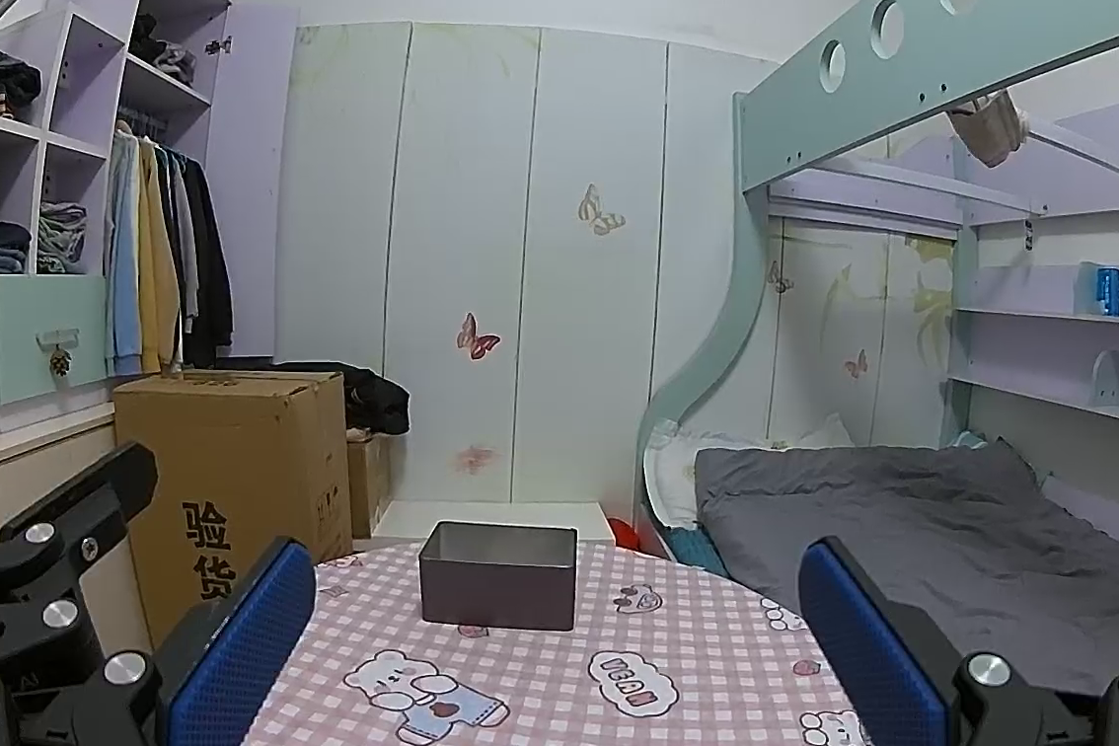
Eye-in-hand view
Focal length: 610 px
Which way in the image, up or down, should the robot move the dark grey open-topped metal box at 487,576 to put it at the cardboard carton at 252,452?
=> up
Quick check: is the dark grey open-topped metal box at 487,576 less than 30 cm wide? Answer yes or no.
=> yes
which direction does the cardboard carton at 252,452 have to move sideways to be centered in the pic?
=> right
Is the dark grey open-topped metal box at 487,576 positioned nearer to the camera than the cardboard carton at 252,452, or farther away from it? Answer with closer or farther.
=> closer
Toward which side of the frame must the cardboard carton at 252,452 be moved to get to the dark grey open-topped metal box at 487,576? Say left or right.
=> right
